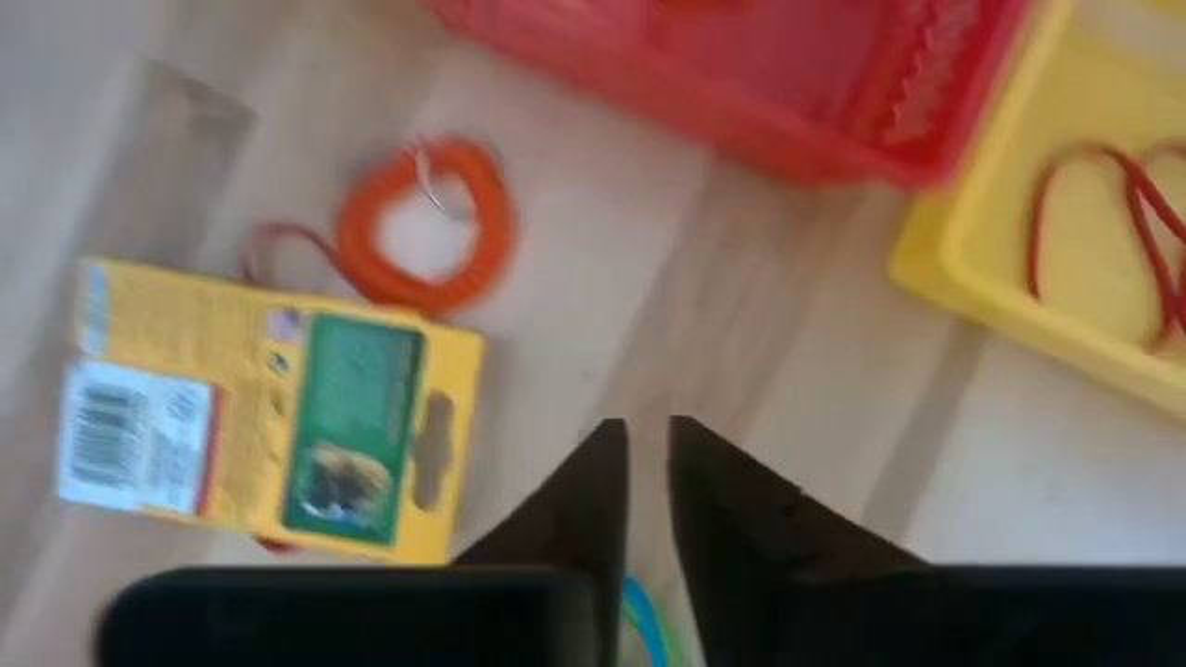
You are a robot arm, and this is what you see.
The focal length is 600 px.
- the orange coil at (428,223) distance from viewpoint (cm): 18.2
- the yellow card packet at (262,408) width (real) (cm): 6.9
- longest extent of the yellow card packet at (262,408) (cm): 11.3
- the yellow card packet at (262,408) depth value (cm): 16.7
